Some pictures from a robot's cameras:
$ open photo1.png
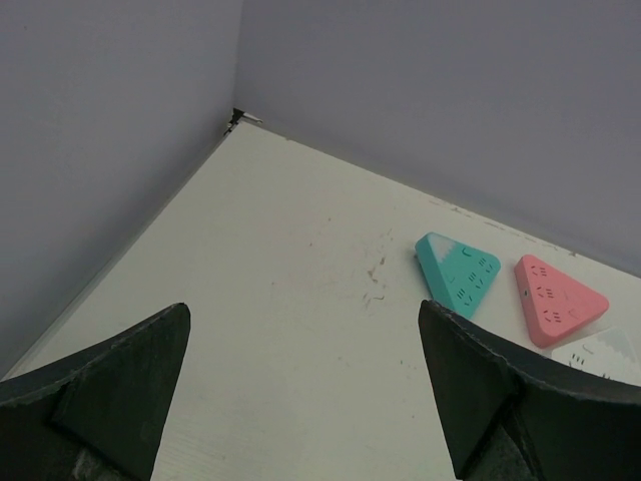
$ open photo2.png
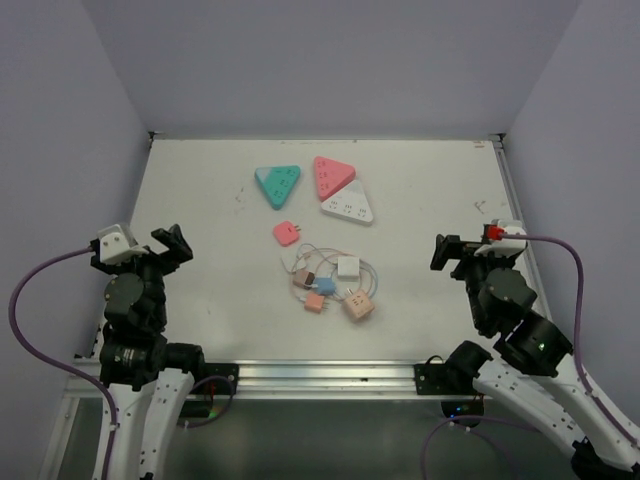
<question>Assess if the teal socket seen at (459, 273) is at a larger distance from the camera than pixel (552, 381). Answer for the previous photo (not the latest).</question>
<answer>yes</answer>
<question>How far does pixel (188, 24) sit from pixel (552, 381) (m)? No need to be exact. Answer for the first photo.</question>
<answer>0.55m</answer>
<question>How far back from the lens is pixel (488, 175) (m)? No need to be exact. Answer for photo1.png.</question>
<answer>0.69m</answer>
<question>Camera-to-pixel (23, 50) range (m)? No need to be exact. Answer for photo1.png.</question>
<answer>0.28m</answer>
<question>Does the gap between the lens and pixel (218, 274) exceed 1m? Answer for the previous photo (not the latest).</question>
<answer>no</answer>
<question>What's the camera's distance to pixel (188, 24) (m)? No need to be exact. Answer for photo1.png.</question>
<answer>0.48m</answer>
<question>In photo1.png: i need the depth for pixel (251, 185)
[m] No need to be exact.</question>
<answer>0.60m</answer>
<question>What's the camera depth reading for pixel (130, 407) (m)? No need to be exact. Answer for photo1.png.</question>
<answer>0.10m</answer>
